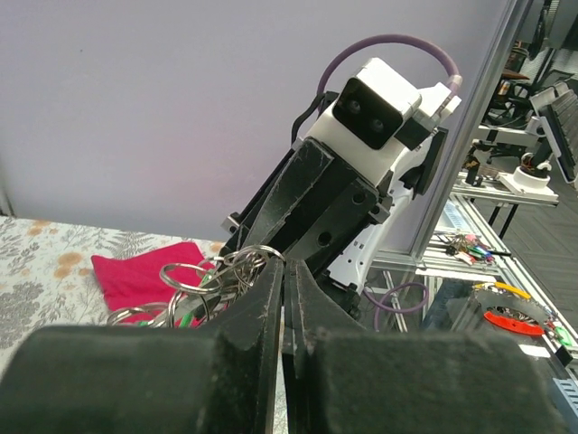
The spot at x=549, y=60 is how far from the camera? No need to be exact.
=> 513 centimeters
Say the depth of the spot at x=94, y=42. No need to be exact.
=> 66 centimeters
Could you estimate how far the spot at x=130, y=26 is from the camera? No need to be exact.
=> 64 centimeters
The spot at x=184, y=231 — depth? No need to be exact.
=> 88 centimeters
